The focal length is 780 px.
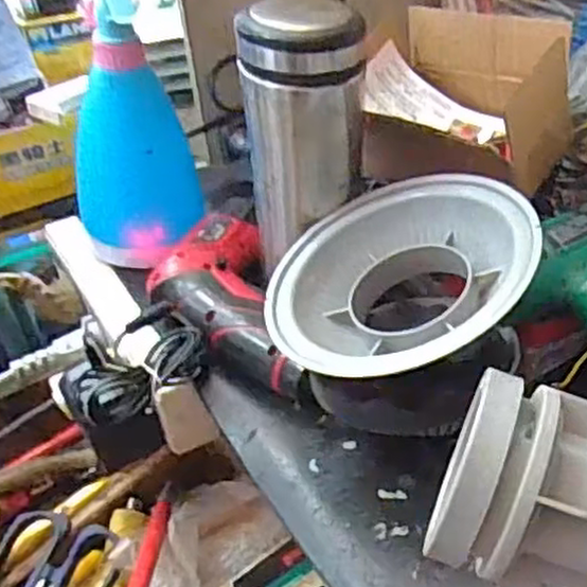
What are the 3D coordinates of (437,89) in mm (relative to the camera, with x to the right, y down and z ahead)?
(110, -151, 585)

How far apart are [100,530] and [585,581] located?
0.391 meters

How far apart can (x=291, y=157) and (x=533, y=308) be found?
0.171 metres

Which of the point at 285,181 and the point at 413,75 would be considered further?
the point at 413,75

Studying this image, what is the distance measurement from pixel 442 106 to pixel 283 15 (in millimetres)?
177

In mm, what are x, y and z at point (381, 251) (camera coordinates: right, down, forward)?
(55, -24, 469)

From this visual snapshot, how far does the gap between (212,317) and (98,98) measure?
164 mm

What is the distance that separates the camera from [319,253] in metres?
0.465

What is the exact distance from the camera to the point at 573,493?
23.1 centimetres

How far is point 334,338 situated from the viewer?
0.437m

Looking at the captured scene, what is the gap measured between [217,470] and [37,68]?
345 millimetres

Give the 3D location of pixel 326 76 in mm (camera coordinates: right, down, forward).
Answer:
(22, -120, 451)

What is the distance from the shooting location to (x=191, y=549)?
52.7cm

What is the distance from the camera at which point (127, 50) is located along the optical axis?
53.2 cm

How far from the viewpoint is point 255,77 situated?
17.88 inches

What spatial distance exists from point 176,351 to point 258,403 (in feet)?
0.187

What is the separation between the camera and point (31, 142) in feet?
2.145

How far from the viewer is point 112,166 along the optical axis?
0.564 m

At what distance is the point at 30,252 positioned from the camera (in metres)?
0.734
